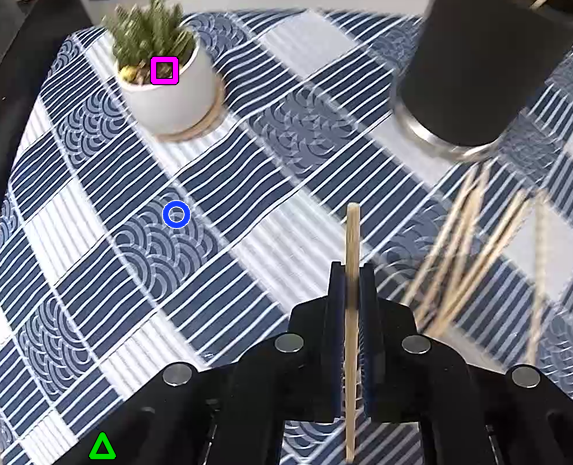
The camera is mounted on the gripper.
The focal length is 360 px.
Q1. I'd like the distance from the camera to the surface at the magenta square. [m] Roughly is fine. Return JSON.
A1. {"value_m": 0.23}

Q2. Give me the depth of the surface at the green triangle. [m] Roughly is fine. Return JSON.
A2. {"value_m": 0.05}

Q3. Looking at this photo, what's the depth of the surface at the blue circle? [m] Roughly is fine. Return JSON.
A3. {"value_m": 0.27}

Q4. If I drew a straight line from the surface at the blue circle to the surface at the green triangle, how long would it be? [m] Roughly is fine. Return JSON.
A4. {"value_m": 0.23}

